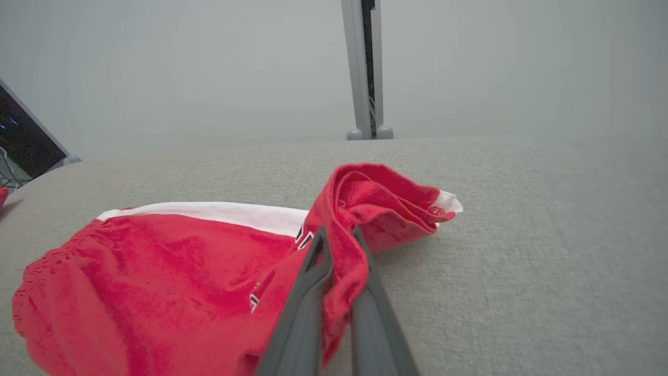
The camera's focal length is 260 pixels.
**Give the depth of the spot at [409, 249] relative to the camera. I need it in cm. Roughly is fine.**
20 cm

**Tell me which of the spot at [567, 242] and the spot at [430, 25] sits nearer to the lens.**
the spot at [567, 242]

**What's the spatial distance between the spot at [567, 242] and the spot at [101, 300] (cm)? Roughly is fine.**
34 cm

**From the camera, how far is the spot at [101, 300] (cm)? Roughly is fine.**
18 cm

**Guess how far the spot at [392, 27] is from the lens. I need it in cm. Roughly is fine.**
48 cm

